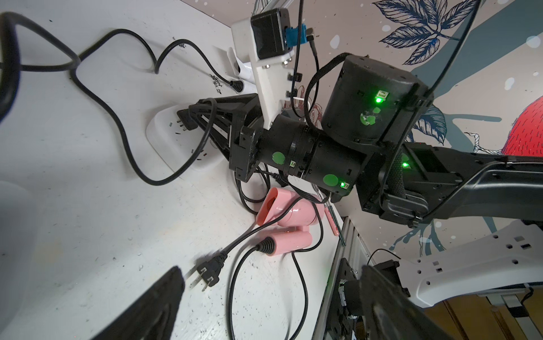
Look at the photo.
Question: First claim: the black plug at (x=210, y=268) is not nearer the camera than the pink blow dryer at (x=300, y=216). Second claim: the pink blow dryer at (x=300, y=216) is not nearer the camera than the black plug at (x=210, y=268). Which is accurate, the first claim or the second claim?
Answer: the second claim

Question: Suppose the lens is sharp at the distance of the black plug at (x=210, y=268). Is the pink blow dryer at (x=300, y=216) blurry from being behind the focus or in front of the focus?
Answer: behind the focus

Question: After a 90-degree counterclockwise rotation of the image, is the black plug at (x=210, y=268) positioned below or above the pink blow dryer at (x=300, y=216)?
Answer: below

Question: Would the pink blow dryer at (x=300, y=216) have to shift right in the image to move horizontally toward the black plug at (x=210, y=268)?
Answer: no

